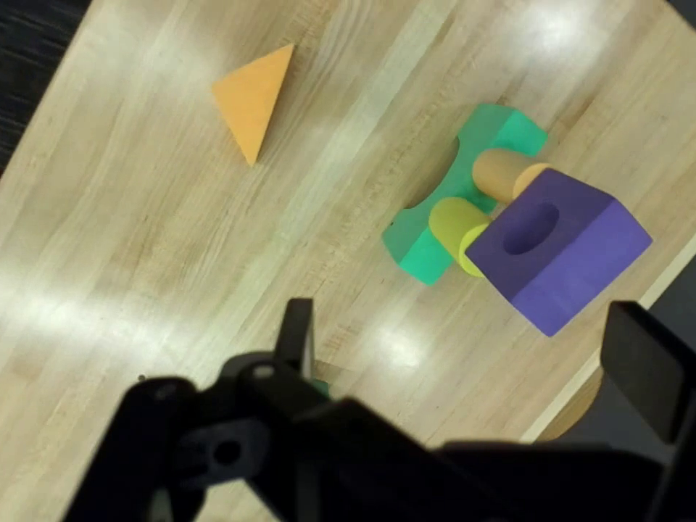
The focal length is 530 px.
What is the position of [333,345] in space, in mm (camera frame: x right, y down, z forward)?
(-14, 86, 539)

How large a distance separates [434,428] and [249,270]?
276 millimetres

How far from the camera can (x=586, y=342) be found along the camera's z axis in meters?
0.578

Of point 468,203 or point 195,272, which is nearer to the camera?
point 468,203

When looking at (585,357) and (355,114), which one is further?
(585,357)

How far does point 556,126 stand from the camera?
49.2cm

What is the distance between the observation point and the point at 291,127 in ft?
1.517

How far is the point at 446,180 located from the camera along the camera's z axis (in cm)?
44.3

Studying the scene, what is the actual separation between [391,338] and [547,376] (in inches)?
7.49

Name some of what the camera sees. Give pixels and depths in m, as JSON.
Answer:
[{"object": "bench", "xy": [188, 218], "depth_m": 0.477}, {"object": "triangular block", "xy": [254, 102], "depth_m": 0.415}, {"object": "purple block", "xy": [558, 254], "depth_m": 0.276}]

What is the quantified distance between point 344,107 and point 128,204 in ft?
0.671

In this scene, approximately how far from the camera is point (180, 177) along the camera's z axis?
46.5cm

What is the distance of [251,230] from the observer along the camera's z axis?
488mm

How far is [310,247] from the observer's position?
0.501 meters

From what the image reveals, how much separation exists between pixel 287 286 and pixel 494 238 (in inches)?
9.34

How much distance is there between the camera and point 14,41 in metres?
1.266

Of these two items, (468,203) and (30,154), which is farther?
(30,154)

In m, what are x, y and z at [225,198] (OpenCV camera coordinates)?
(-0.108, -0.056, 0.476)
